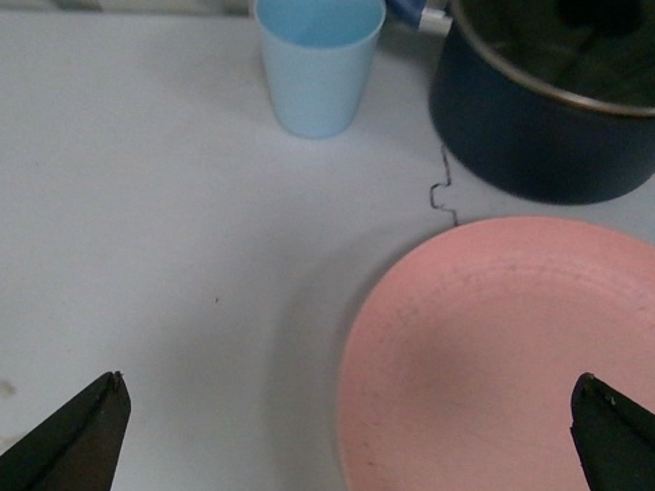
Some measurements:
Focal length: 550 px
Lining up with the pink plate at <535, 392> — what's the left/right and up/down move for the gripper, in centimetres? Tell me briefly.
Translate 12.1 cm right and 13.2 cm down.
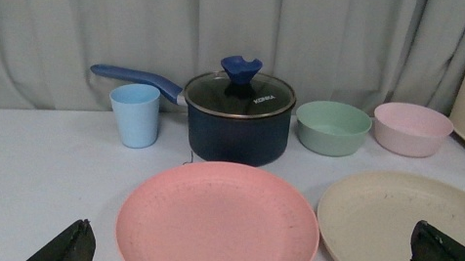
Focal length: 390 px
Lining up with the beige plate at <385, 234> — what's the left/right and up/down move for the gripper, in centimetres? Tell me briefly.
Translate 19.9 cm right and 25.2 cm down.
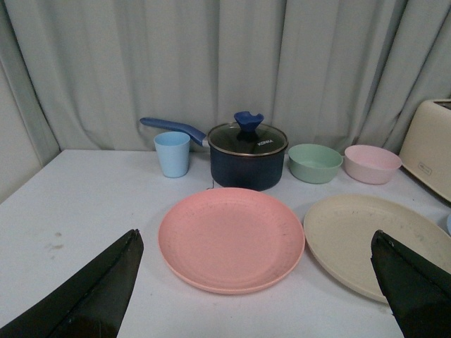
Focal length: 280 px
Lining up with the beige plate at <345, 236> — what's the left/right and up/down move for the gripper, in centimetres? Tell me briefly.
Translate 19.0 cm right and 25.2 cm down.
